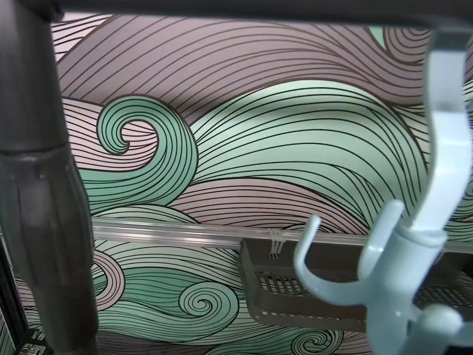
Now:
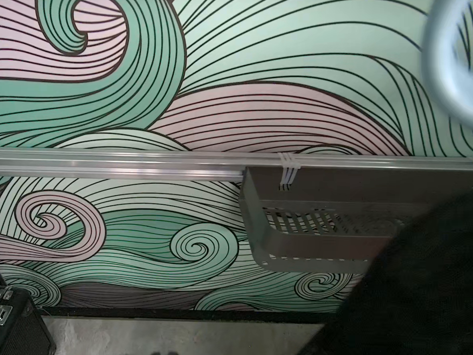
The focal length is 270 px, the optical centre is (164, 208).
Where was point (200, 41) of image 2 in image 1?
[209, 150]
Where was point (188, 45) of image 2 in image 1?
[200, 152]
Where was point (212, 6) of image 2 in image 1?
[217, 129]
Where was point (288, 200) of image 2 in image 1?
[277, 266]
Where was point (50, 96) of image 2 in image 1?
[96, 179]
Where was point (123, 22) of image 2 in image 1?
[155, 136]
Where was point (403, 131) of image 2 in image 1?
[366, 217]
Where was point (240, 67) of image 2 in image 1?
[238, 167]
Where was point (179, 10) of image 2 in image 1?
[194, 131]
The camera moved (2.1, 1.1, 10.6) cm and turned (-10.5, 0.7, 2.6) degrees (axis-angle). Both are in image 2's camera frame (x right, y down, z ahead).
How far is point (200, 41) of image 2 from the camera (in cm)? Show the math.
Same point in image 1: (209, 150)
Lens distortion: small, but non-square pixels can throw off triangulation
Estimated depth ≈ 32.1 cm
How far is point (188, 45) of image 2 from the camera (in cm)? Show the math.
Same point in image 1: (200, 152)
Lens distortion: small, but non-square pixels can throw off triangulation
Estimated depth ≈ 32.3 cm
